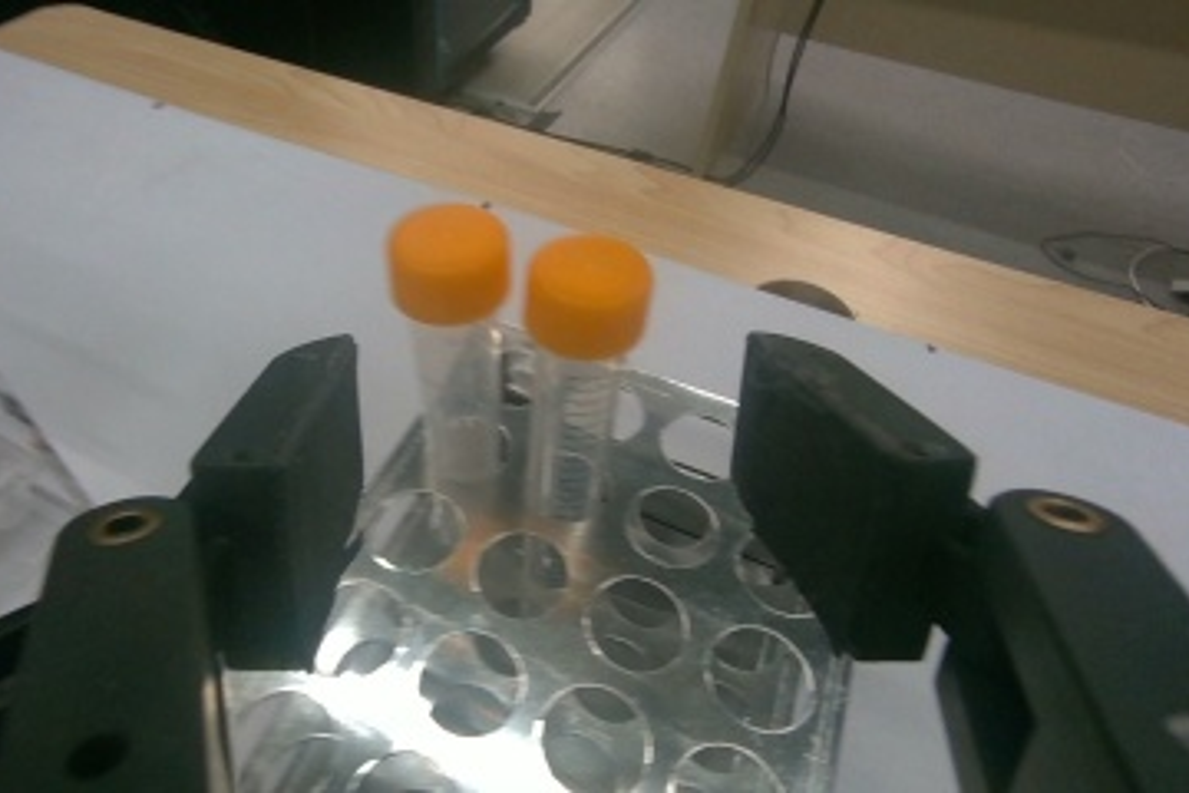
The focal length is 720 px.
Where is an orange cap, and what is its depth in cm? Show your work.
Position in the image: (447, 246)
Opposite edges: (449, 206), (449, 322)
Apparent size = 322 − 206 = 116 px
Actual size ≈ 2.0 cm
Depth = focal length × actual size / apparent size = 720 × 2.0 / 116 = 12.4 cm
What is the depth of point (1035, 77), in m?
1.166
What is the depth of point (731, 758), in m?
0.121
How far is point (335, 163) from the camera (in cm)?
36.0
